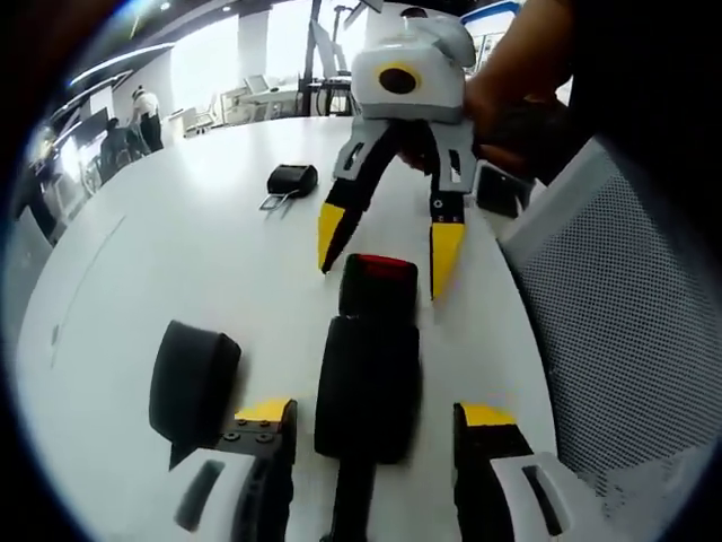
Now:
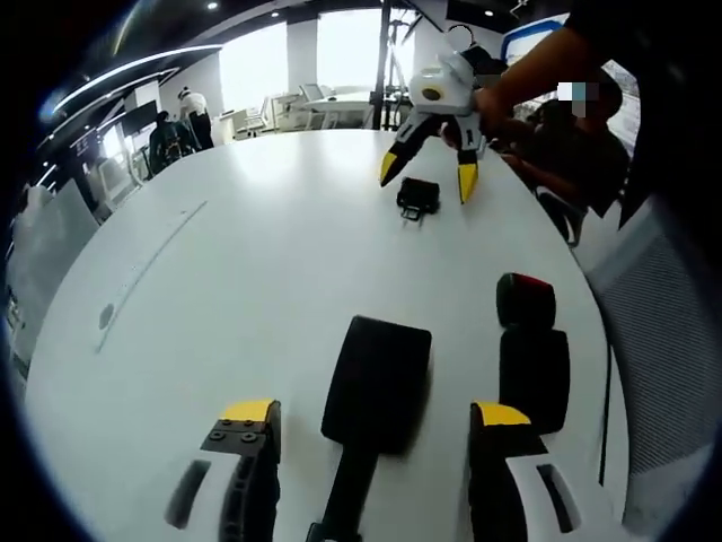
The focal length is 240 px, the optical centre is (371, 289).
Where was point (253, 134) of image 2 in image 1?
[201, 132]
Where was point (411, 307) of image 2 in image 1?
[244, 303]
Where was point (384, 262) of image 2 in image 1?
[233, 258]
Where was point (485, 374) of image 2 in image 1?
[311, 377]
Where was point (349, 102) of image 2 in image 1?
[289, 91]
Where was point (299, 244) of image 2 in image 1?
[173, 250]
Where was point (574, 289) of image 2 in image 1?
[478, 265]
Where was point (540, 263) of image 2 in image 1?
hidden
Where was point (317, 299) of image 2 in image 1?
[173, 302]
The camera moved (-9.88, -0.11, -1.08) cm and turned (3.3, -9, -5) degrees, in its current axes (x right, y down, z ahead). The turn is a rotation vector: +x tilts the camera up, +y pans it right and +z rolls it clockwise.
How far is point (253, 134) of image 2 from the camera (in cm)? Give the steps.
In image 1: (201, 132)
Lens distortion: too large to triangulate
Estimated depth ≈ 314.2 cm
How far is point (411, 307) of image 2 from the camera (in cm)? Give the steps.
In image 1: (244, 303)
Lens distortion: too large to triangulate
Estimated depth ≈ 18.0 cm
